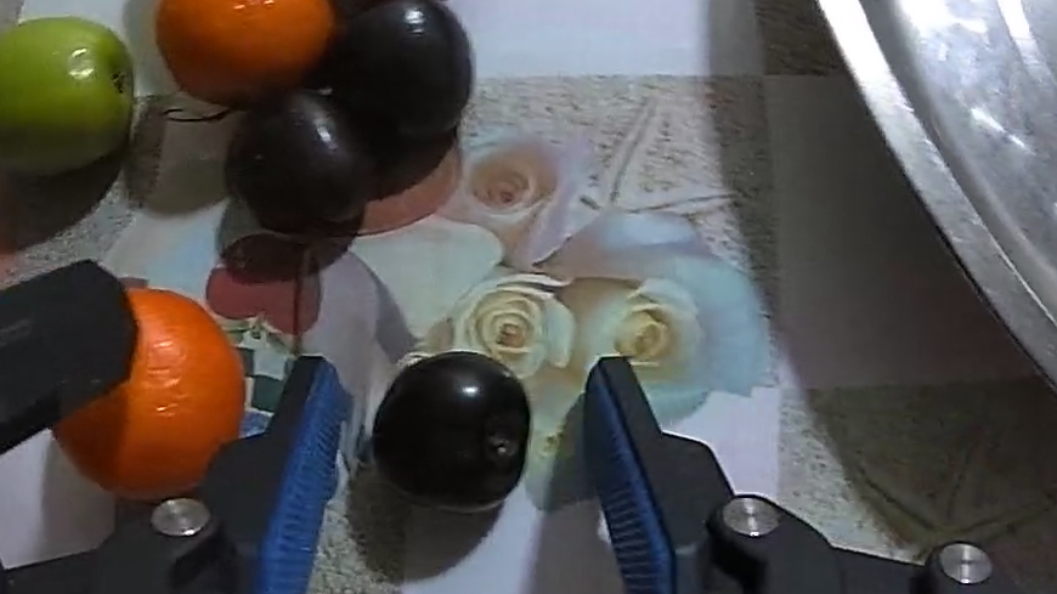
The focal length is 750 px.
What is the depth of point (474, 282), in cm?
14.2
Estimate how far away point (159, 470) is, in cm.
11.7
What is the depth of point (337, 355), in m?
0.143
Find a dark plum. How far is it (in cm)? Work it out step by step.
Pixel: (450, 428)
Endpoints: (376, 411), (528, 445)
Size in pixels = √((528 − 376)² + (445 − 411)²) = 156 px
Real size ≈ 2.6 cm
Depth = focal length × real size ÷ size in pixels = 750 × 2.6 ÷ 156 = 12.5 cm
